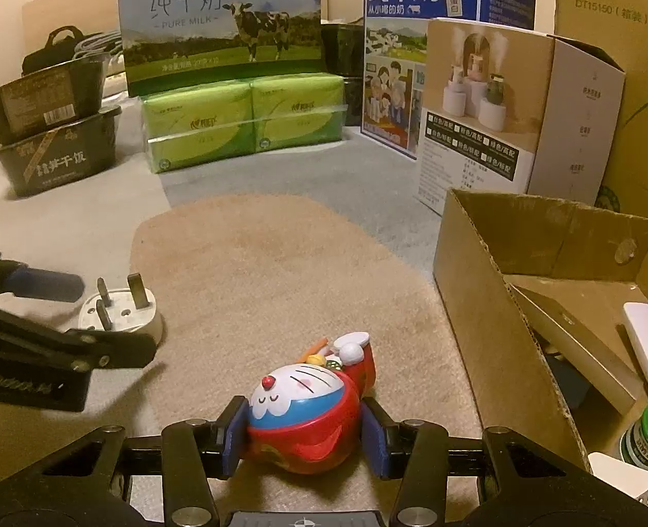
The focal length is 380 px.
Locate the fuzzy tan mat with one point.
(264, 276)
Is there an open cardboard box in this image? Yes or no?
Yes.
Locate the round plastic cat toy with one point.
(305, 421)
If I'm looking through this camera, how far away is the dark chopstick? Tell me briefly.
I can't find the dark chopstick in this picture.
